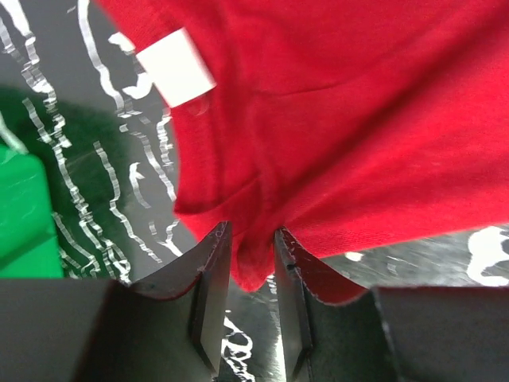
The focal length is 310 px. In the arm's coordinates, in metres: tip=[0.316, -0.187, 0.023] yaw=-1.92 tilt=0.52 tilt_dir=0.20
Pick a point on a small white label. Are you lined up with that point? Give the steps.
Small white label: pixel (172, 61)
Spot straight below the gripper: (256, 226)
Gap right in the image ≈ -0.038 m
Gap up in the image ≈ 0.076 m
Image right, in the arm's axes = (cos(yaw), sin(yaw)) = (cos(-1.92), sin(-1.92)) = (-0.342, -0.940)
Image up, in the arm's axes = (-sin(yaw), cos(yaw)) = (0.940, -0.342)
Move = gap right * image right + gap up * image up = -0.038 * (-0.342, -0.940) + 0.076 * (0.940, -0.342) = (0.084, 0.010) m
Goal = tip + move = (0.316, -0.187) + (0.084, 0.010) = (0.400, -0.177) m
Length of the move = sqrt(0.084^2 + 0.010^2) = 0.085 m
Lined up (within 0.02 m)? 0.085 >= 0.02, so no
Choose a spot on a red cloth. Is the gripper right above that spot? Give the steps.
Red cloth: pixel (351, 126)
Spot straight below the gripper: (256, 226)
Gap right in the image ≈ 0.038 m
Gap up in the image ≈ 0.052 m
Image right, in the arm's axes = (cos(yaw), sin(yaw)) = (cos(-1.92), sin(-1.92)) = (-0.342, -0.940)
Image up, in the arm's axes = (-sin(yaw), cos(yaw)) = (0.940, -0.342)
Move = gap right * image right + gap up * image up = 0.038 * (-0.342, -0.940) + 0.052 * (0.940, -0.342) = (0.036, -0.054) m
Goal = tip + move = (0.316, -0.187) + (0.036, -0.054) = (0.352, -0.241) m
Length of the move = sqrt(0.036^2 + (-0.054)^2) = 0.065 m
Lined up (within 0.02 m)? 0.065 >= 0.02, so no
